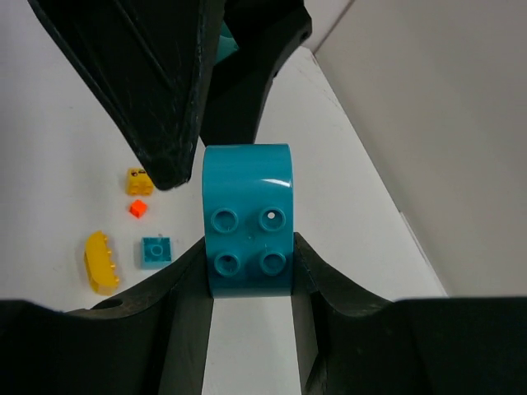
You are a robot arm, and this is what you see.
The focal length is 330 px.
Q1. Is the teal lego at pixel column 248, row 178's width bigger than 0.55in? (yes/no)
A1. yes

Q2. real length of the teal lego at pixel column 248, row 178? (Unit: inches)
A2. Approximately 2.2in.

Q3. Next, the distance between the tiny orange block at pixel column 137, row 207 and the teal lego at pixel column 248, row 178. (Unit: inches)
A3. Looks like 12.5in.

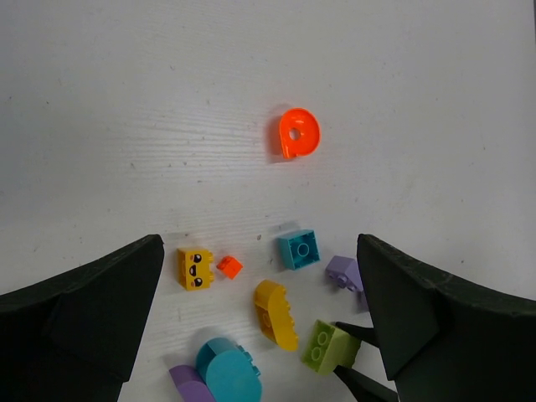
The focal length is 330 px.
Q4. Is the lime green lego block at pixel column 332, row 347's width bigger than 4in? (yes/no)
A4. no

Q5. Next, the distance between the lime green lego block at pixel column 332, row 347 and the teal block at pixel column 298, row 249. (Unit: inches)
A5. Looks like 4.1in.

